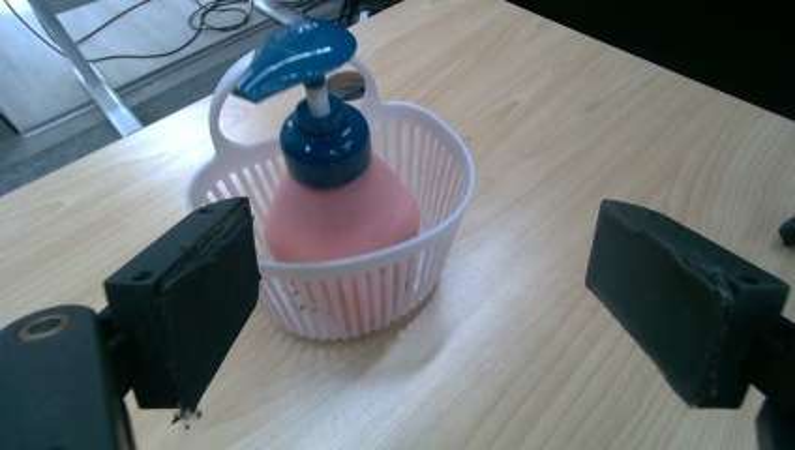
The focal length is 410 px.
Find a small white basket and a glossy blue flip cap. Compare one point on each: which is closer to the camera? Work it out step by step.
Small white basket: at (334, 299), depth ~ 19.7 cm
Glossy blue flip cap: at (310, 47), depth ~ 13.2 cm
Comparison: 13.2 < 19.7
Closer: glossy blue flip cap
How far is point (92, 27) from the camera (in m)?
1.72
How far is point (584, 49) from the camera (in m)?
0.43
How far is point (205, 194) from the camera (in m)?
0.21
